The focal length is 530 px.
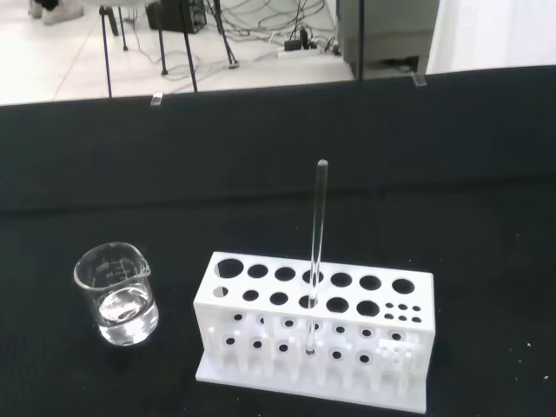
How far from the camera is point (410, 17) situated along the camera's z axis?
92.79 inches

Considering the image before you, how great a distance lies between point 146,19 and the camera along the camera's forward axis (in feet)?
10.869

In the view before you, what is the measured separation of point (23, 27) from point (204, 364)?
3.439 m

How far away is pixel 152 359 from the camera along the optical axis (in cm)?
57.2

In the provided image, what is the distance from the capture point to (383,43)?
2454 mm

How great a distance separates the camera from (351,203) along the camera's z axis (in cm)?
74.7

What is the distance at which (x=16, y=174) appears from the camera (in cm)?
84.9

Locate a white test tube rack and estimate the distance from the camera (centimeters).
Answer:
(313, 326), 51.6 centimeters

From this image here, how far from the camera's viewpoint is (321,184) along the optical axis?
41.6 centimetres

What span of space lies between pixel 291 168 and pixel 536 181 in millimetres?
353

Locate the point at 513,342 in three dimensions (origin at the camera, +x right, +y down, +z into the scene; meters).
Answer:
(0.246, 0.141, 0.564)

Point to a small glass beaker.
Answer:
[116, 294]

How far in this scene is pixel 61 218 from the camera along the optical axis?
759mm

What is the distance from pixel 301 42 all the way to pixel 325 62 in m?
0.259

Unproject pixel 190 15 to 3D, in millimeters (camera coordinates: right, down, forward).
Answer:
(-521, -1130, 3104)

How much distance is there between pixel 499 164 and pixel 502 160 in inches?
0.55

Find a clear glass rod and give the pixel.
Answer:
[314, 239]

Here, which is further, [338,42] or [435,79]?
[338,42]

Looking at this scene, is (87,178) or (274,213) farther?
(87,178)

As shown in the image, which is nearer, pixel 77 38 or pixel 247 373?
pixel 247 373
